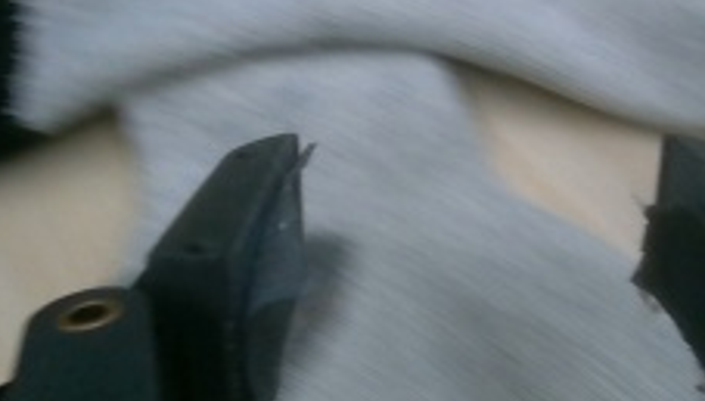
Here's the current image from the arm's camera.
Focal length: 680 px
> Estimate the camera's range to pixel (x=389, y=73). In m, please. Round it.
0.20 meters
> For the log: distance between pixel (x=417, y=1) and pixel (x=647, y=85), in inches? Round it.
3 inches
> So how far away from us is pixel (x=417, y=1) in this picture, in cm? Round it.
20 centimeters
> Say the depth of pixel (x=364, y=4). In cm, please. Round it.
20 centimeters
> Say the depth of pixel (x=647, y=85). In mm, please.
189 millimeters
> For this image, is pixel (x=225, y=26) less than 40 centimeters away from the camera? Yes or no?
yes
